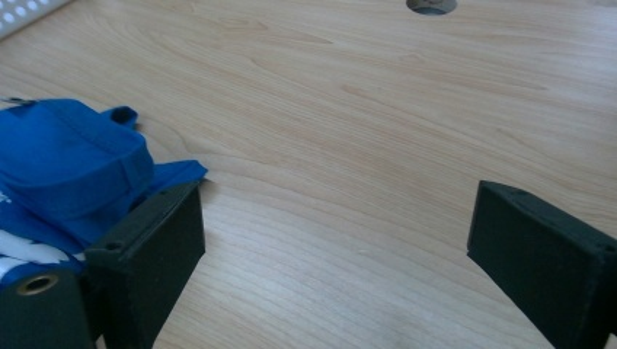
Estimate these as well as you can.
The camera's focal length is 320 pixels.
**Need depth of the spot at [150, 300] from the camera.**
about 6.7 cm

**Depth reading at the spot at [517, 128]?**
about 21.3 cm

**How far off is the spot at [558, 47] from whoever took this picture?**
about 25.8 cm

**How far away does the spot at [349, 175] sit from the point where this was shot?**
about 20.3 cm

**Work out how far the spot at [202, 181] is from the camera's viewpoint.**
about 21.0 cm

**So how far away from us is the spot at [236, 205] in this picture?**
about 19.7 cm

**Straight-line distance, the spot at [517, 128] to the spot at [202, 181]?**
about 21.5 cm

